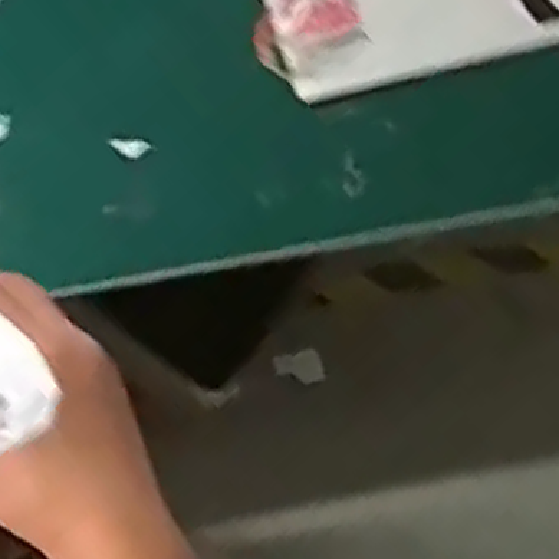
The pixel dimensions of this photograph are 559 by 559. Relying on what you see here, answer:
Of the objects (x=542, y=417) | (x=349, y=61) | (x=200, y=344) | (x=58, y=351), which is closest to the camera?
(x=58, y=351)

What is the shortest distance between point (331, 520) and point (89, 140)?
77.5cm

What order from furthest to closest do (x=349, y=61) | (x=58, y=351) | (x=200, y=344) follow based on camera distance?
(x=200, y=344)
(x=349, y=61)
(x=58, y=351)

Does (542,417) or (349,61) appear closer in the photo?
(349,61)

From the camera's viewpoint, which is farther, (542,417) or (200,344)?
(542,417)

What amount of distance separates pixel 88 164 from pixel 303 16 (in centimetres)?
18.8

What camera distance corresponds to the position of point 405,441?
149.2 centimetres

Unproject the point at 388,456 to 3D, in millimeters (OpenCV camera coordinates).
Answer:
(138, 224, 1491)

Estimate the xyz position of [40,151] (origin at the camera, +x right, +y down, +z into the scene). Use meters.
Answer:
(-0.168, -0.089, 0.786)

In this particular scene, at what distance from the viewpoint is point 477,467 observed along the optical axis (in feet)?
4.849

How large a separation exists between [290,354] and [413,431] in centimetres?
18.3

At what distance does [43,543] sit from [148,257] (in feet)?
1.126

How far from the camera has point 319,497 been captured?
149.8 centimetres

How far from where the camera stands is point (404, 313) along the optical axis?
1500 millimetres

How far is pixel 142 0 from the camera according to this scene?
32.96 inches

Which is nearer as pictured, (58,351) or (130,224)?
(58,351)

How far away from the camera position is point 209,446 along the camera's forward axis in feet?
4.916

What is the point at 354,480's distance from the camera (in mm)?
1492

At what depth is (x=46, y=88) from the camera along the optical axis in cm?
81.5

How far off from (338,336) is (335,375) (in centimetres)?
5.0

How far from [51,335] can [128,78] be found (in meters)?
0.381

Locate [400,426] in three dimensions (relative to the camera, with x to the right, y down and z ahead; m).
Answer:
(0.154, 0.186, 1.494)

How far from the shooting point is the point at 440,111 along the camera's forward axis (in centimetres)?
92.0
